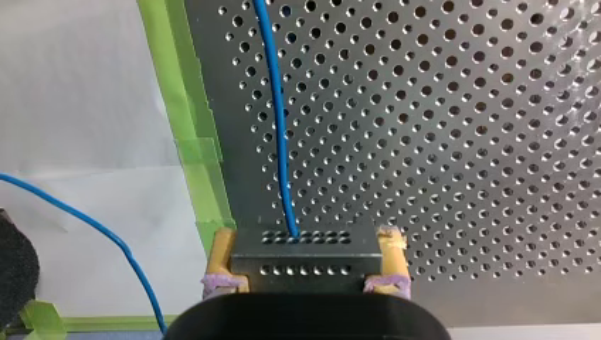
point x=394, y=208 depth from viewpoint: 40.0 centimeters
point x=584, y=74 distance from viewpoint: 31.8 centimeters
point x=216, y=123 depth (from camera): 38.9 centimeters
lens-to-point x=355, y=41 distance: 33.8 centimeters
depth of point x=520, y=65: 32.7 centimeters
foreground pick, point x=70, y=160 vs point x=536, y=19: point x=536, y=19
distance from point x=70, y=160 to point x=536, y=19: 44.2 centimeters
